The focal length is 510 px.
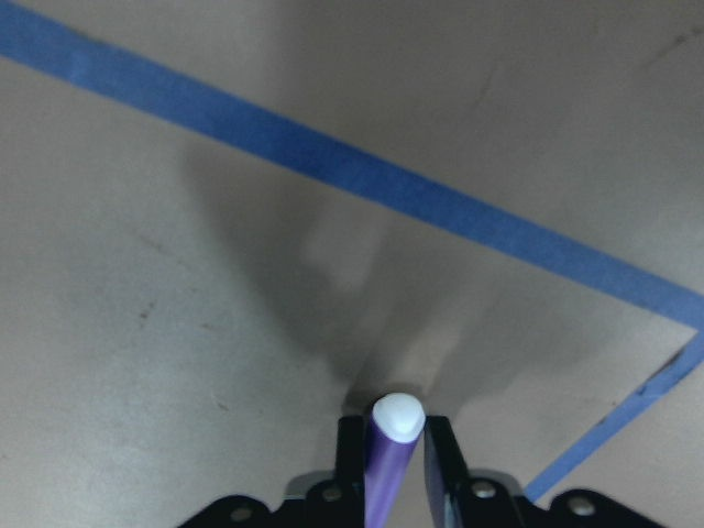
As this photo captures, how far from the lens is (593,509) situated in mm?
103

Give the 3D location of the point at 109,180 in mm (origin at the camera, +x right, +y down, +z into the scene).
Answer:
(-51, -18, 106)

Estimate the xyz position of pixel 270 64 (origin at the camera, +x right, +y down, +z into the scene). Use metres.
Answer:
(-0.016, -0.037, 0.095)

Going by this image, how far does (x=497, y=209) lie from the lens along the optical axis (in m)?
0.117

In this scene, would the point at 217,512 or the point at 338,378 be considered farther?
the point at 338,378

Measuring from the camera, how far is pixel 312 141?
104 millimetres

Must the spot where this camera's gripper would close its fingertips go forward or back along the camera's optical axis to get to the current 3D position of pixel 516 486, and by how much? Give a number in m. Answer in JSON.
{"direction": "forward", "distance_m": 0.025}

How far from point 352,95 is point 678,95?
66mm

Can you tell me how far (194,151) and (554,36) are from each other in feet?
0.240

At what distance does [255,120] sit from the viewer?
101 mm

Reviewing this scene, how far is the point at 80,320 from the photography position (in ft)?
0.417

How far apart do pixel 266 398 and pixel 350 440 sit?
27 millimetres

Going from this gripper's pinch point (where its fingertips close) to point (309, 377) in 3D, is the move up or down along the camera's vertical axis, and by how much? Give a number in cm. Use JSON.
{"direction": "up", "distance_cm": 2.6}

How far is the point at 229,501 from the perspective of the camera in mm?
106

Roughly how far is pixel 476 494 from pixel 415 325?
1.71 inches

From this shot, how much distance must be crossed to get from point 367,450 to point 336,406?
0.016 m

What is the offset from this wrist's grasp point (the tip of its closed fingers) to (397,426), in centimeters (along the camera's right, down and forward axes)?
(-0.1, -1.3, -1.8)

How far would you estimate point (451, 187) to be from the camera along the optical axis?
0.369 feet

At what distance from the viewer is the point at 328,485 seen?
4.49 inches

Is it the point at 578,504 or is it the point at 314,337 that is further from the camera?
the point at 314,337

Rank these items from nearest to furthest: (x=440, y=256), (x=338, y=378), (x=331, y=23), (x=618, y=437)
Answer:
(x=331, y=23) < (x=440, y=256) < (x=338, y=378) < (x=618, y=437)

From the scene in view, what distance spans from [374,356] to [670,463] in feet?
0.416

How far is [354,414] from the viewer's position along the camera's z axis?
15.6 cm

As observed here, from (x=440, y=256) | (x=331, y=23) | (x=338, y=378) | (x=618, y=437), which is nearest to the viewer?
(x=331, y=23)

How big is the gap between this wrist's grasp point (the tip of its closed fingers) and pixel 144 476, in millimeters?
83

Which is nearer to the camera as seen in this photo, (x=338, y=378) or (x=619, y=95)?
(x=619, y=95)

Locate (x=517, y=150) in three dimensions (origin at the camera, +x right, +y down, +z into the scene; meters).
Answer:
(0.034, -0.025, 0.108)
